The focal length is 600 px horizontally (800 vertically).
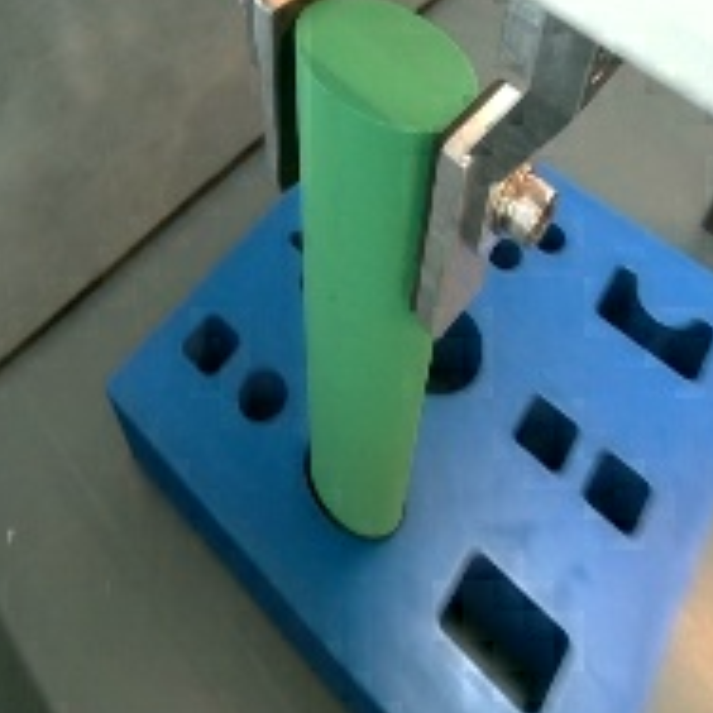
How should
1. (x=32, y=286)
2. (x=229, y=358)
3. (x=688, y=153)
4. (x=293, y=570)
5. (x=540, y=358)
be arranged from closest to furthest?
(x=293, y=570) < (x=540, y=358) < (x=229, y=358) < (x=32, y=286) < (x=688, y=153)

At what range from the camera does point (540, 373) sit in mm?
271

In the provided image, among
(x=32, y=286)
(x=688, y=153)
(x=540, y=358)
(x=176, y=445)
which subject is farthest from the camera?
(x=688, y=153)

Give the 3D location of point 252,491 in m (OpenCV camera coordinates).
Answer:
(-0.042, 0.041, 0.240)

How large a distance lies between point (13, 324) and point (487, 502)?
0.861ft

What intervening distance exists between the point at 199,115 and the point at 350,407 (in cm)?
25.9

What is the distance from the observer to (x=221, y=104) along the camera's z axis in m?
0.387

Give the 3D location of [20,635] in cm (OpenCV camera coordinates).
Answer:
(-15.1, 9.4, 25.9)

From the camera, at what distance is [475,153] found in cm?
11.2

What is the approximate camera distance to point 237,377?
265 millimetres

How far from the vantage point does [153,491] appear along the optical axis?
11.51 inches

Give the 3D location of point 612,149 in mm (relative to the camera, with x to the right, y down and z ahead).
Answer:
(179, -109, 421)

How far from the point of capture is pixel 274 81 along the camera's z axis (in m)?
0.137

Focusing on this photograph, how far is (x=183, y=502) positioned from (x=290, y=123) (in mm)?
162

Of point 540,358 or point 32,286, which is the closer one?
point 540,358

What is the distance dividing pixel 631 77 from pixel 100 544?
1.452ft

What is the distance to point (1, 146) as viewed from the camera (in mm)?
312

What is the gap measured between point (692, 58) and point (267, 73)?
94 mm

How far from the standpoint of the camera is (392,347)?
0.159 m

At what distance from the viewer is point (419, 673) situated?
21.1 centimetres

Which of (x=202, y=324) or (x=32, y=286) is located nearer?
(x=202, y=324)

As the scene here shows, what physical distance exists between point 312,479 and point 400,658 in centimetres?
5.8

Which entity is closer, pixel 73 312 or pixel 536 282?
pixel 536 282
